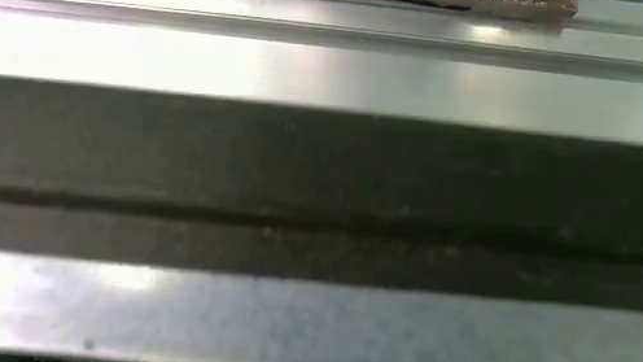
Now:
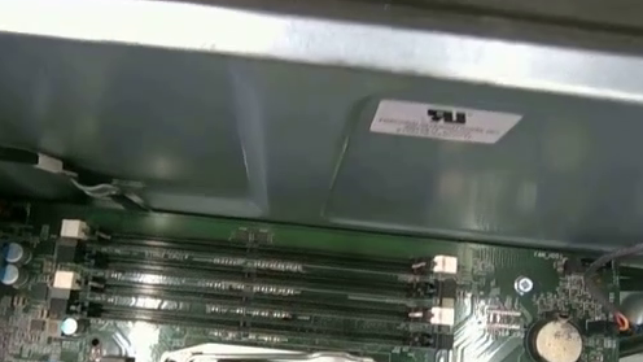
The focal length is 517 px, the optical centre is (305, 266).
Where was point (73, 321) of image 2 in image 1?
out of view
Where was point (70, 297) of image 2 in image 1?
out of view
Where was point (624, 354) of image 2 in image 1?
out of view
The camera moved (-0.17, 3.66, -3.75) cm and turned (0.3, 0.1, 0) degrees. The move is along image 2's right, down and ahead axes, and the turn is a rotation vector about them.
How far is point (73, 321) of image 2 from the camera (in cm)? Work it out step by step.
Same point in image 1: out of view, so can't triangulate
Depth by eye ≈ 20.3 cm
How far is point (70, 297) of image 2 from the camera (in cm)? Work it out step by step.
Same point in image 1: out of view, so can't triangulate
Depth by eye ≈ 19.5 cm
